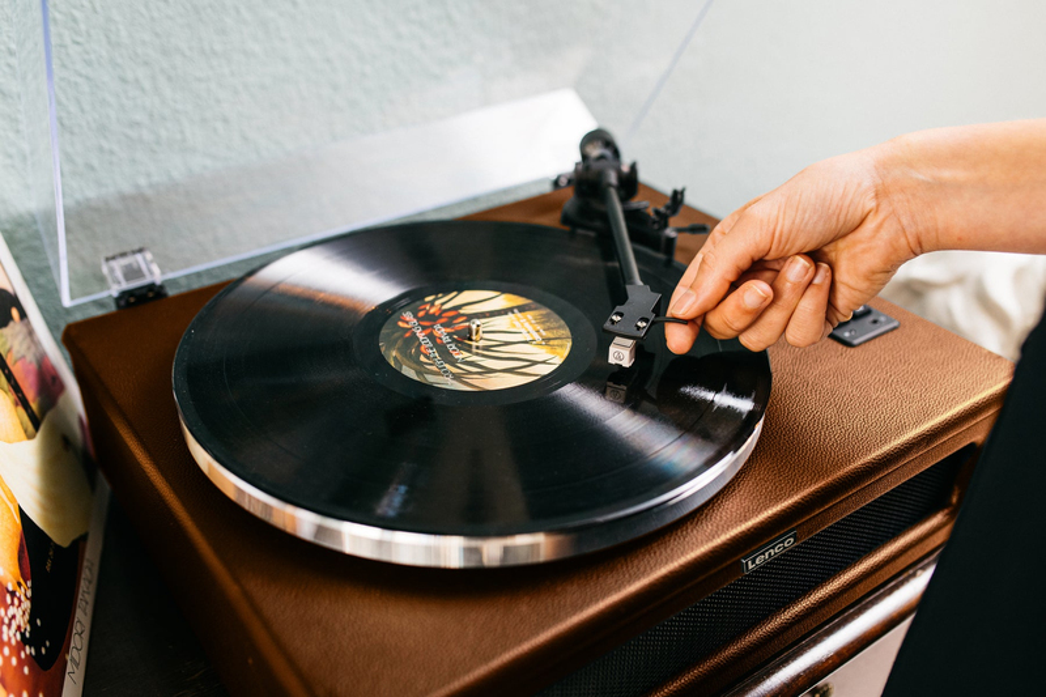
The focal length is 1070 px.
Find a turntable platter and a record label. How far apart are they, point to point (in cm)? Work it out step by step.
Turntable platter: at (456, 399), depth ≈ 52.1 cm
Record label: at (475, 340), depth ≈ 57.9 cm
Difference across the image ≈ 3.0 cm
Depth difference = 57.9 − 52.1 = 5.8 cm
Distance = √(difference across the image² + depth difference²) = √(3.0² + 5.8²) = 6.5 cm
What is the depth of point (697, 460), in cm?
48.5
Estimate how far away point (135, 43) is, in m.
0.66
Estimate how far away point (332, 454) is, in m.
0.48
